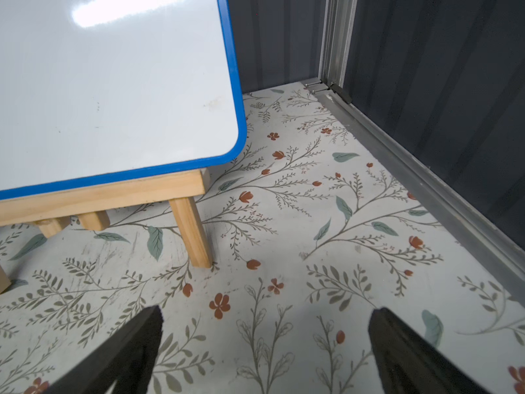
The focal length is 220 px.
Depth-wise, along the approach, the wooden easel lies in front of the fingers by 5.1 cm.
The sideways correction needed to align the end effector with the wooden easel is 13.4 cm left.
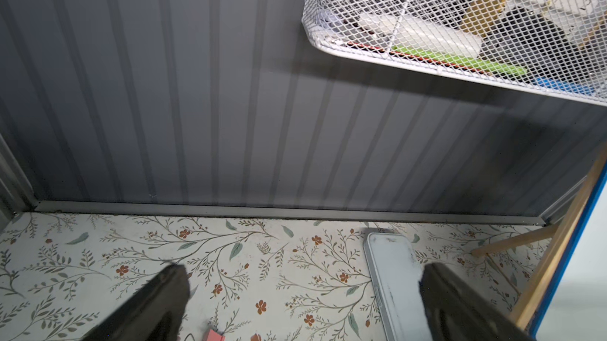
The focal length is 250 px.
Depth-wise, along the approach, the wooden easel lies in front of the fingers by 15.9 cm.
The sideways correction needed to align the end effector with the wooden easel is 32.0 cm right.
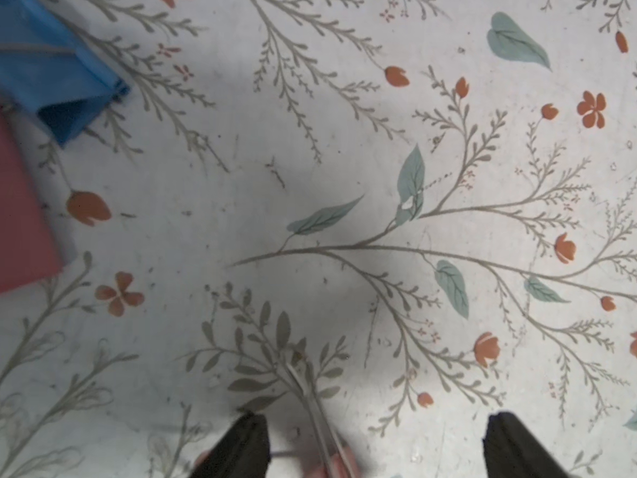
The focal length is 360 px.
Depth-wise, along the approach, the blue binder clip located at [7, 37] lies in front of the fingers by 4.6 cm.
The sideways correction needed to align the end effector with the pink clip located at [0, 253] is 9.5 cm left.
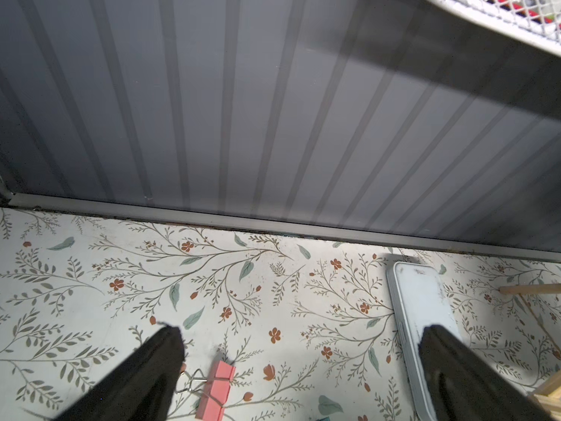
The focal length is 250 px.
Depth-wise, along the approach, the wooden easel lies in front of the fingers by 10.3 cm.
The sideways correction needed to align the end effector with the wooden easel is 29.6 cm right.
